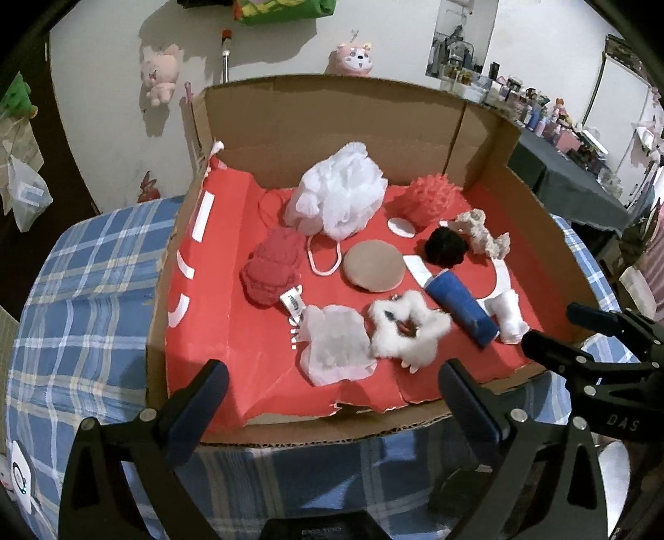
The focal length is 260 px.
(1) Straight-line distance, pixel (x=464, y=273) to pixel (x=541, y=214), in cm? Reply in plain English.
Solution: A string stretched from pixel (x=464, y=273) to pixel (x=541, y=214) would measure 12.6 centimeters.
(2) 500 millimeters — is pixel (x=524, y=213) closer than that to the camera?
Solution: yep
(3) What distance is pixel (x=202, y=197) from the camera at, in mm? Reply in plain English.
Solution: From the viewpoint of this photo, pixel (x=202, y=197) is 195 millimeters away.
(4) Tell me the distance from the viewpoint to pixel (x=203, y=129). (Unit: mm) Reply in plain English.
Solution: Measured from the camera, pixel (x=203, y=129) is 187 millimeters away.
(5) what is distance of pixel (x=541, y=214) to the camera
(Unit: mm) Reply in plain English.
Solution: The range from the camera to pixel (x=541, y=214) is 207 millimeters.
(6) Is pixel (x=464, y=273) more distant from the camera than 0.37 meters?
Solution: nope
